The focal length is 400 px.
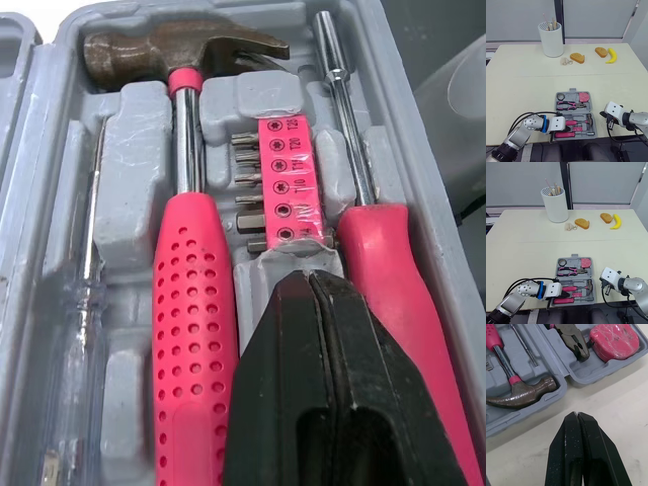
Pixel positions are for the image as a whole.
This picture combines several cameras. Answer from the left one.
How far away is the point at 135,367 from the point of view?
10.1cm

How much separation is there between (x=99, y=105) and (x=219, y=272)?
0.253 feet

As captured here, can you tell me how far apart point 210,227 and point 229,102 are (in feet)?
0.146

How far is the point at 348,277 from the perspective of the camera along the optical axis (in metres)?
0.103

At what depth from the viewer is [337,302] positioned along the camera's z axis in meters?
0.073

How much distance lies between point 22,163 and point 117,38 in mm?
60

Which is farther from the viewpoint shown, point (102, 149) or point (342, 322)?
point (102, 149)

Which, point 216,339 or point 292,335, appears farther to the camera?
point 216,339

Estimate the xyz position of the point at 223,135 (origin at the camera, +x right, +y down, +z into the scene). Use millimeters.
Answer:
(-6, -34, 127)

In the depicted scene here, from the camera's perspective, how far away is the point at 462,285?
0.094 meters

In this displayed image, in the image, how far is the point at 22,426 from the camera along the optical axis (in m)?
0.090

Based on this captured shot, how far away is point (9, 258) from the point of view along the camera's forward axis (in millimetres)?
105

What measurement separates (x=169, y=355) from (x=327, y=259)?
1.75 inches

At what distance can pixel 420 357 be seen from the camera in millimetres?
85

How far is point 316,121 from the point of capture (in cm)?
12.6

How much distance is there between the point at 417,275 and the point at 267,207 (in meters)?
0.042

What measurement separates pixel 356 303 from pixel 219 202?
0.064 metres

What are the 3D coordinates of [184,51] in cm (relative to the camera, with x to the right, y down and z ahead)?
(-2.0, -6.6, 13.8)

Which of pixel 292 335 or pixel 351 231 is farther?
pixel 351 231

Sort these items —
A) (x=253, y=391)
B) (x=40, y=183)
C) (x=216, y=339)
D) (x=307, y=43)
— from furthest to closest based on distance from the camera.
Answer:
(x=307, y=43)
(x=40, y=183)
(x=216, y=339)
(x=253, y=391)

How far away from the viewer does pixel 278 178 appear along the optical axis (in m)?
0.111

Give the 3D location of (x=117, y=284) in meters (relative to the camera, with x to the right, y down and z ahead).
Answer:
(-0.035, 0.012, 0.115)

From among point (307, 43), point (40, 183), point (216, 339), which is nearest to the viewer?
point (216, 339)
